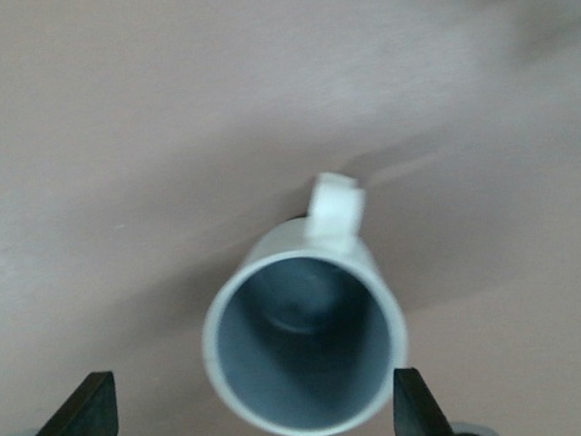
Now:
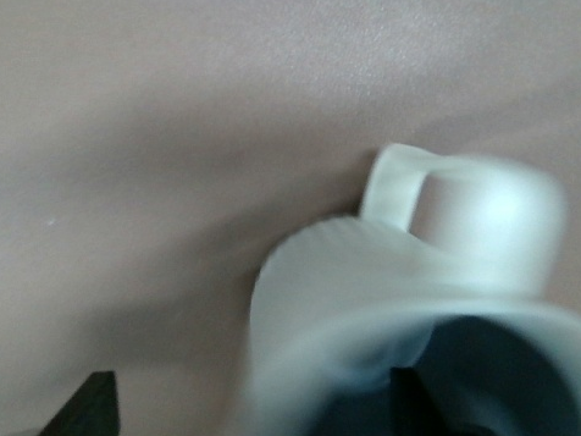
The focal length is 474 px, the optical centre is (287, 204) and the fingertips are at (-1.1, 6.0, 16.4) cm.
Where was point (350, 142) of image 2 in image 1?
[302, 172]
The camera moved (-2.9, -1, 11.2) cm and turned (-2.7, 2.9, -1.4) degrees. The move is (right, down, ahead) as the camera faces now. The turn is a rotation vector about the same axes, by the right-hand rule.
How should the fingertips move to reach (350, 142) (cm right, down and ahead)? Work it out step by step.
Match in image 1: (302, 172)
Lens distortion: small
Corrected for the turn = (302, 172) rotated by (2.7, -2.9, 1.4) degrees = (279, 150)
Parallax in x = 279 - 350 = -71 px
Pixels from centre = 279 - 287 = -8 px
Depth = (focal length * move right - pixels from centre * move ahead) / parallax = (474 * (-2.9) - (-8) * 11.2) / (-71) = (-1374.6 - (-89.6)) / (-71) = -1285 / (-71) = 18.1 cm
Right of the camera = (x - centre x) * depth / focal length = (350 - 287) * 18.1 / 474 = 2.4 cm
Down from the camera = (y - centre y) * depth / focal length = (142 - 204) * 18.1 / 474 = -2.4 cm
Offset = (right, down, depth) - fingertips = (2.4, -2.4, 18.1) - (-1.1, 6.0, 16.4) = (3.5, -8.4, 1.7) cm
Is that point where the fingertips would close? no
